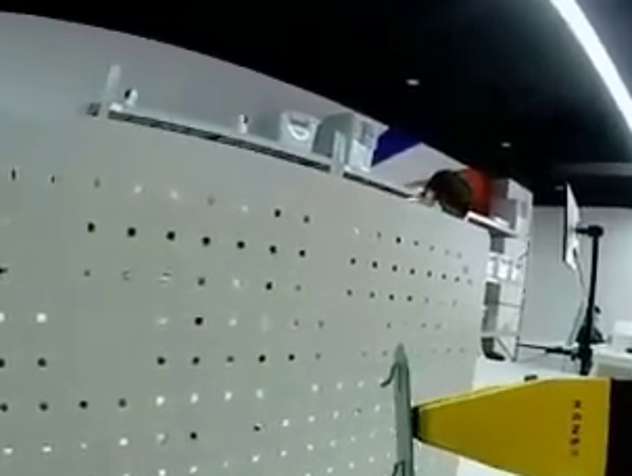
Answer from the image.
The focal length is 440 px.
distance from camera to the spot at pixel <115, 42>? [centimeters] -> 251.8 cm
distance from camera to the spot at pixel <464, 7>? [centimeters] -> 244.0 cm
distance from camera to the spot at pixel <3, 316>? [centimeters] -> 19.9 cm
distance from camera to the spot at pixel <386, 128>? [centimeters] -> 408.6 cm
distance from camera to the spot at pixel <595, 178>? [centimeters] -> 455.9 cm
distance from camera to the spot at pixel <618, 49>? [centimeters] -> 240.9 cm
